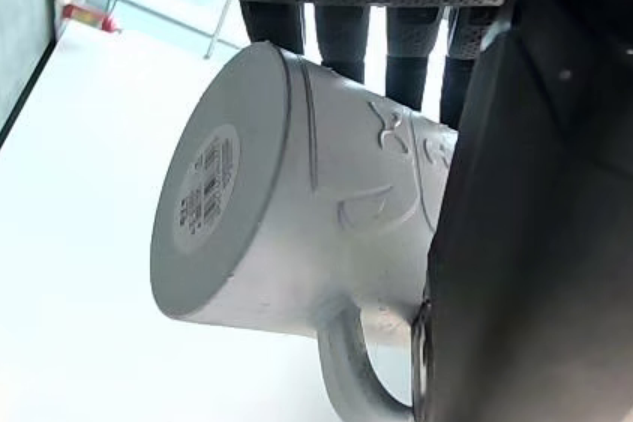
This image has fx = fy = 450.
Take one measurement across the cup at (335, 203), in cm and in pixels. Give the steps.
True span: about 5.6 cm
Opposite edges: (274, 331), (386, 100)
Span in the image = sqrt((386 - 274)^2 + (331 - 100)^2) = 257 px
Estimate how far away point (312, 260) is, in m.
0.085
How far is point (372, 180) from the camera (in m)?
0.091
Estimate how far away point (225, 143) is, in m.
0.097
